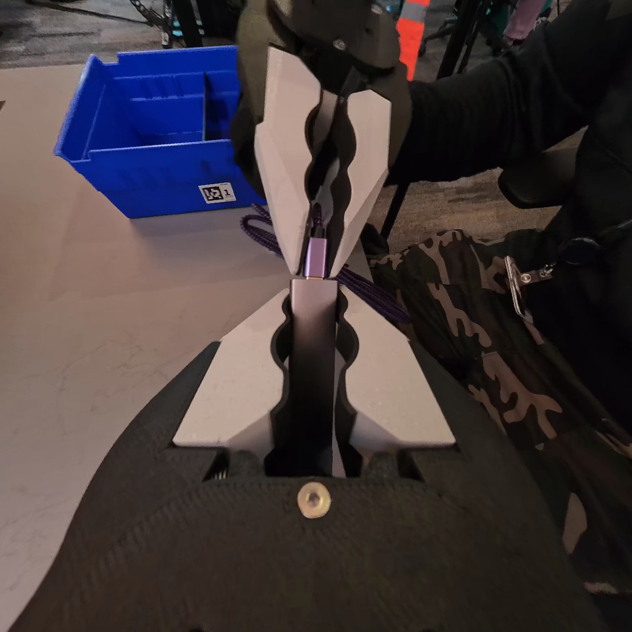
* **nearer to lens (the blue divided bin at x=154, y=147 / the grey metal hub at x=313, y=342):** grey metal hub
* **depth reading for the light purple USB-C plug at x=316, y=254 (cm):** 12
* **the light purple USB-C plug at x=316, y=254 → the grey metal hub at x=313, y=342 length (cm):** 4
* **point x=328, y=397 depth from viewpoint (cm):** 12
